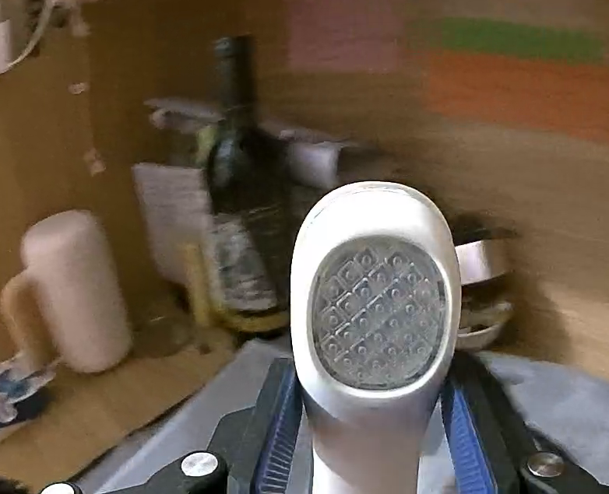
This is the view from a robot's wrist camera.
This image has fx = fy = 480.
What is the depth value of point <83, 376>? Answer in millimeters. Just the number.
450
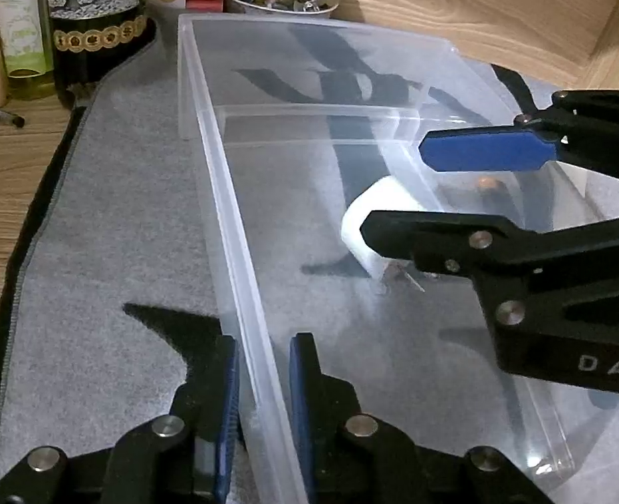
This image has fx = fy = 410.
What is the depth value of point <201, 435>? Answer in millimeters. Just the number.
73
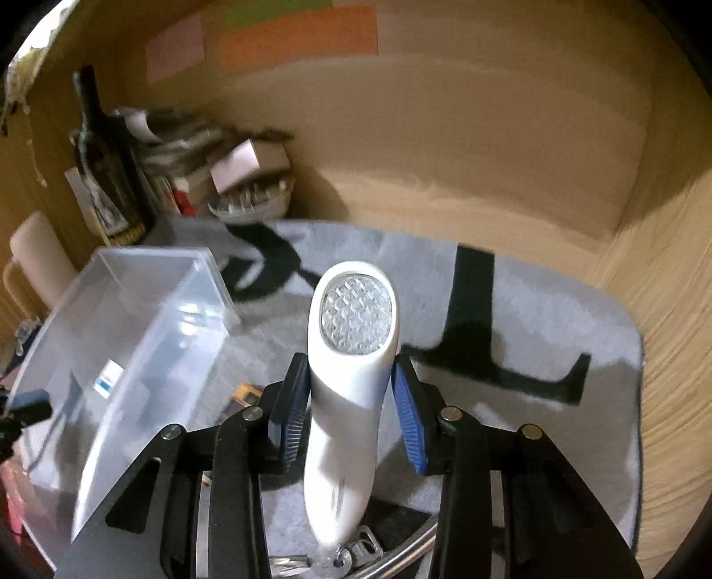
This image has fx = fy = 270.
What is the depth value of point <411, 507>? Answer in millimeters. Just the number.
121
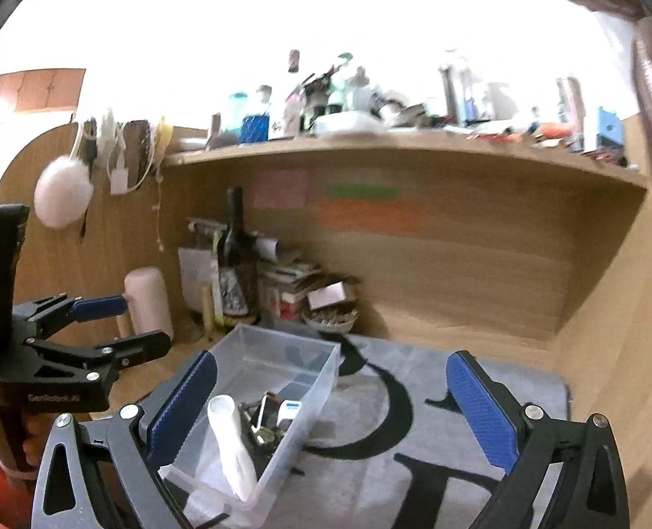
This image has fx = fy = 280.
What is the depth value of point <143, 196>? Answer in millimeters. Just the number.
443
